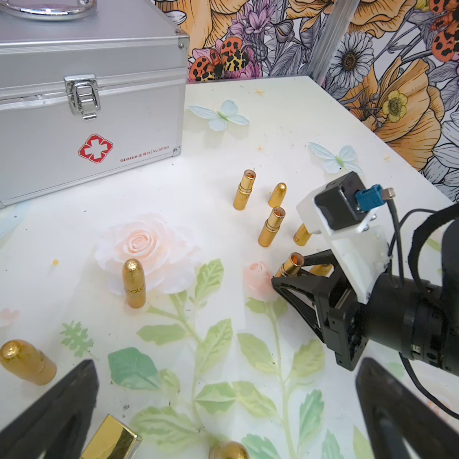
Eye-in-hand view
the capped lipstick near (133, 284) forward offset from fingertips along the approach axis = 12.8 centimeters.
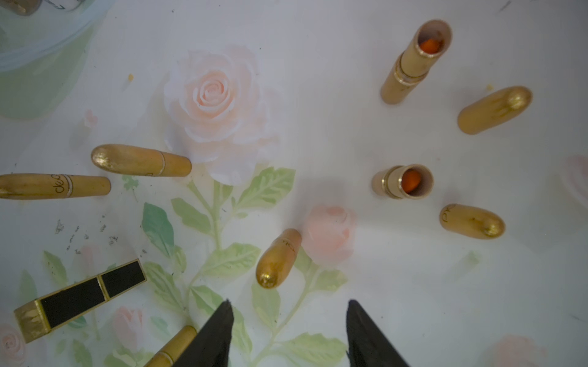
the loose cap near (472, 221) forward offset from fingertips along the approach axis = 4.2 centimeters.
